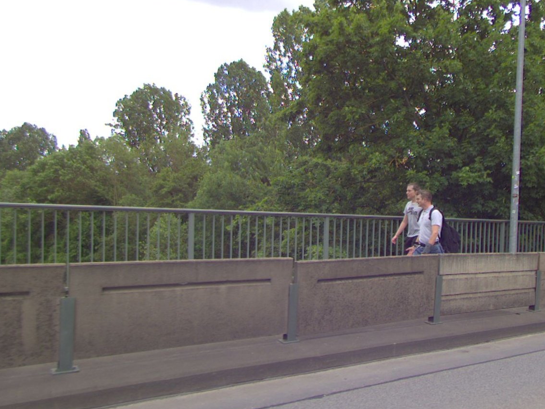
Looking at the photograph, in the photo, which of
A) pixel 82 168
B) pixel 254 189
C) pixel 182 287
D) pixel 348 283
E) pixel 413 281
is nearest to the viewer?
pixel 182 287

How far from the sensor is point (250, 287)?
15.0 feet

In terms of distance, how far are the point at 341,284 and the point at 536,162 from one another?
7.74 m

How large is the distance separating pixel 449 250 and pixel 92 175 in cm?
6586

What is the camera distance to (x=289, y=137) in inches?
1651

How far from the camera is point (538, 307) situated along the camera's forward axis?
6.87 metres

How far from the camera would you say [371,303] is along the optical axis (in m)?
5.38

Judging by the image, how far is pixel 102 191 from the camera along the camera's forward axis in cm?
6512

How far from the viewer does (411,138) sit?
1164 centimetres

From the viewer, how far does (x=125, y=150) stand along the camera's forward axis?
6024 centimetres

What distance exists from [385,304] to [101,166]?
60.7m

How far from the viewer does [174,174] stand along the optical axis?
42362mm

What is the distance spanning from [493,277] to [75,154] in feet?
212

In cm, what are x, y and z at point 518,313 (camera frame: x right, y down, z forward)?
(340, 145, 640)

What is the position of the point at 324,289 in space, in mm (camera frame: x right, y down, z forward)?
(557, 877, 5045)

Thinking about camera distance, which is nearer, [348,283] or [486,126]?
[348,283]

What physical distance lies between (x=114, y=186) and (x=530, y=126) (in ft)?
186

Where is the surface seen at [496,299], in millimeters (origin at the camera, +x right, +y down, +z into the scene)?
(3140, 1270, 6496)

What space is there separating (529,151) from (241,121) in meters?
67.0

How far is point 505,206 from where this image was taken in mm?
11314

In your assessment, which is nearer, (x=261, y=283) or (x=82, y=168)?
(x=261, y=283)

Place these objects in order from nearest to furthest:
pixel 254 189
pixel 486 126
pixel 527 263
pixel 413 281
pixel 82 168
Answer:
pixel 413 281 < pixel 527 263 < pixel 486 126 < pixel 254 189 < pixel 82 168

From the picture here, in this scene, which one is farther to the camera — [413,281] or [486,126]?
[486,126]
